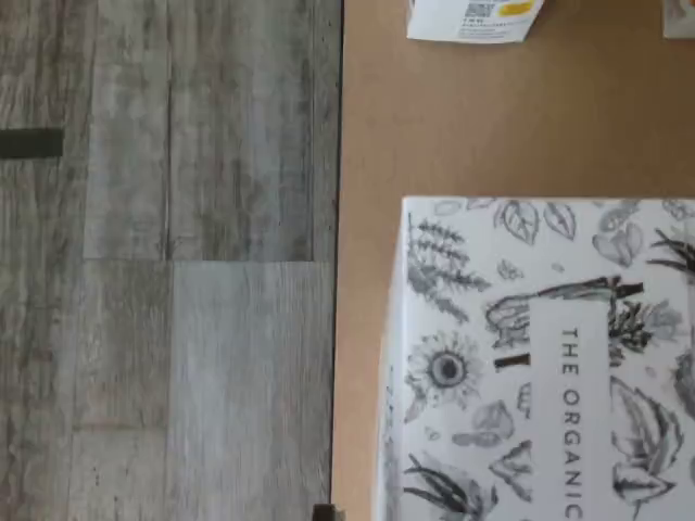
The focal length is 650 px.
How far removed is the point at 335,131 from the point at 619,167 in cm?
16.5

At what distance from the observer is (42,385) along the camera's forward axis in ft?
1.240

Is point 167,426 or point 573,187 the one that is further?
point 167,426

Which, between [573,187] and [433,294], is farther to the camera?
[573,187]

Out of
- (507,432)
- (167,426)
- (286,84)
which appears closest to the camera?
(507,432)

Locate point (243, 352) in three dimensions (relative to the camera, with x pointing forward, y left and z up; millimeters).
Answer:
(382, 66, -46)

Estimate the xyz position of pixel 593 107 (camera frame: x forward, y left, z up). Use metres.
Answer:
(0.323, -0.116, 0.081)

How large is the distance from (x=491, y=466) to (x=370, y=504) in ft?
0.629

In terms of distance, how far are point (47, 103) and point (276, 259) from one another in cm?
16.9

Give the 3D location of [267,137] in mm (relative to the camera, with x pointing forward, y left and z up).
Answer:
(398, 54, 82)

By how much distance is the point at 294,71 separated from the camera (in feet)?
1.324

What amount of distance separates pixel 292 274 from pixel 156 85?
14.3cm

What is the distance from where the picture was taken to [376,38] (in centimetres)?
32.9

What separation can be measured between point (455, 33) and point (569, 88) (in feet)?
0.207

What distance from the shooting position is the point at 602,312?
0.125 meters

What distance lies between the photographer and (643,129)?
322 mm

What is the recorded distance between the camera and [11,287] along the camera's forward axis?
38.6 cm

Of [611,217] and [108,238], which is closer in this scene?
[611,217]

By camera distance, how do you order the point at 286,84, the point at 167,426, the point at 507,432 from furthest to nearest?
the point at 286,84 → the point at 167,426 → the point at 507,432

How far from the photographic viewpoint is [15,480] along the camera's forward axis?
0.371m

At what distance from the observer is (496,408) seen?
124mm

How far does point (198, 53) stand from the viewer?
404 mm

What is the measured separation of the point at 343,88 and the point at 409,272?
0.220 meters
